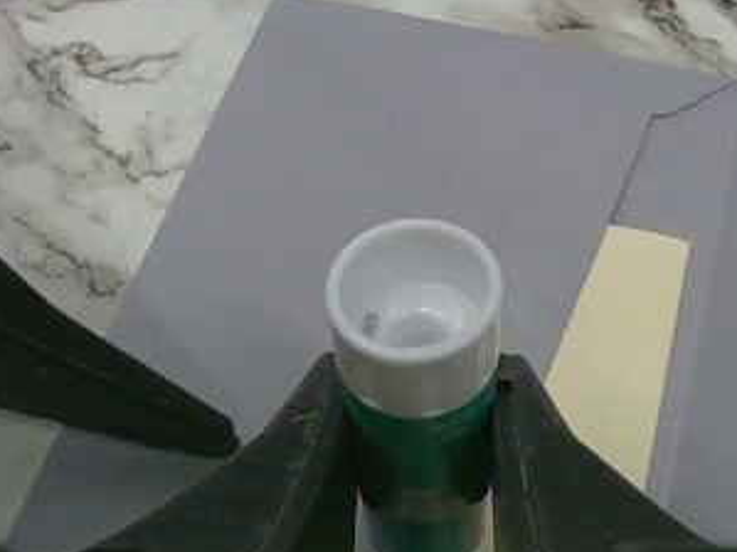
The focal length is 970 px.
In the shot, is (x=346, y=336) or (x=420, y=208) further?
(x=420, y=208)

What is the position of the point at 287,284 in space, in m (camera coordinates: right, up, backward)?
(-0.016, -0.002, -0.196)

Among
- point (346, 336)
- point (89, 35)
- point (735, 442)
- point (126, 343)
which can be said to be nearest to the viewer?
point (346, 336)

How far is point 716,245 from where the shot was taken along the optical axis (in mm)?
187

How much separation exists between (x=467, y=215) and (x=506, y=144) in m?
0.02

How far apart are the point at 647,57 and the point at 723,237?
48 millimetres

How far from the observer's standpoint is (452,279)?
10.8 centimetres

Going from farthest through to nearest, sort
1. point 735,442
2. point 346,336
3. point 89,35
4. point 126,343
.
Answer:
point 89,35
point 126,343
point 735,442
point 346,336

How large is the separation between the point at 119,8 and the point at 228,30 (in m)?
0.03

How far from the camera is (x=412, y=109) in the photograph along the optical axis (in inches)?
8.35

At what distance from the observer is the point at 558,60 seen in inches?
8.40

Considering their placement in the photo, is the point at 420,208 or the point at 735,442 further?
the point at 420,208

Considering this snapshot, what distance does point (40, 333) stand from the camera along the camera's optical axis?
150 mm

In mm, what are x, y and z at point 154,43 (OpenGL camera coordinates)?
(-50, 55, -231)

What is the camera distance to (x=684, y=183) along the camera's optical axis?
0.637ft

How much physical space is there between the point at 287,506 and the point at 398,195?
116 mm

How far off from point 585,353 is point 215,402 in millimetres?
70

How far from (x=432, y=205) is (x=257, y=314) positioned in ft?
0.14

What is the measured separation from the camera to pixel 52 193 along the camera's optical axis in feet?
0.70

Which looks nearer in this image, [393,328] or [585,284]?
[393,328]

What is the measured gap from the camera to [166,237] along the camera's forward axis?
0.20 m

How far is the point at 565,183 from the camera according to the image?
198mm

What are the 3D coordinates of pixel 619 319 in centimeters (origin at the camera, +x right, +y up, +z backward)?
(4.8, -0.8, -18.2)
